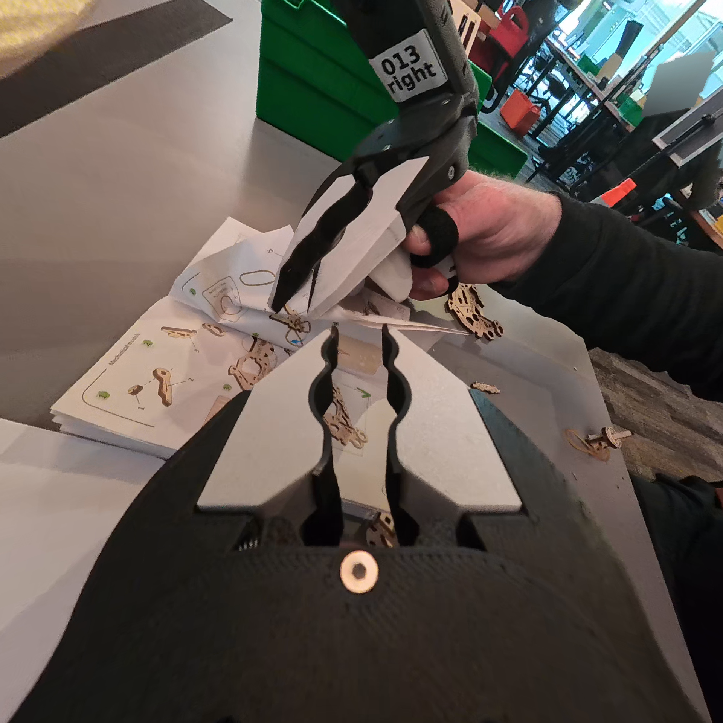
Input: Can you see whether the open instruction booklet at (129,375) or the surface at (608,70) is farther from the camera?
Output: The surface at (608,70) lies farther out.
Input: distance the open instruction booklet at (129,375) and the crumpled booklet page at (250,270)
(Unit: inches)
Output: About 3.7 inches, straight-line.
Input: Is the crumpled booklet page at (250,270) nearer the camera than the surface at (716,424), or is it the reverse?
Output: The crumpled booklet page at (250,270) is nearer.
